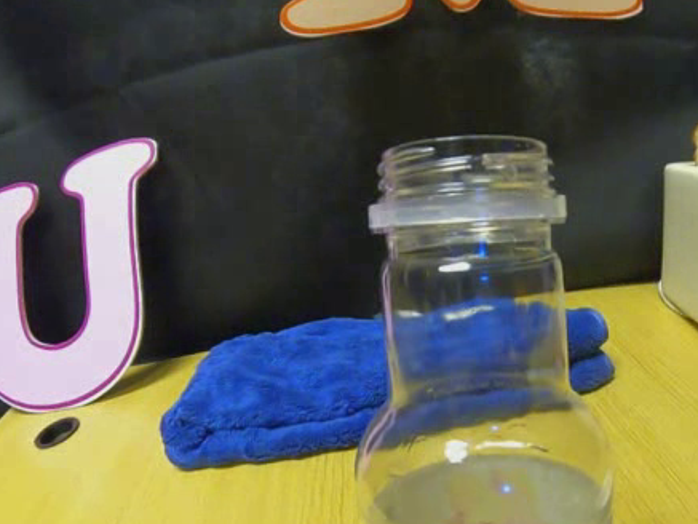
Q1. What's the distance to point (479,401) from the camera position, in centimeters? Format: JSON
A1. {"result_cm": 8.9}

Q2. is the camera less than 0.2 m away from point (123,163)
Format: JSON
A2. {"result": false}

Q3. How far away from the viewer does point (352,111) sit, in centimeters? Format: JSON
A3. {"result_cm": 45.8}

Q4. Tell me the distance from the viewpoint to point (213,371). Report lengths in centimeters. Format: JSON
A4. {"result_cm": 36.3}

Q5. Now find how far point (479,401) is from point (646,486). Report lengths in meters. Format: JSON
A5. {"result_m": 0.186}

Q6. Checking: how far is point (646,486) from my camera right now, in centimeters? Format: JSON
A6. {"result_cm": 19.6}

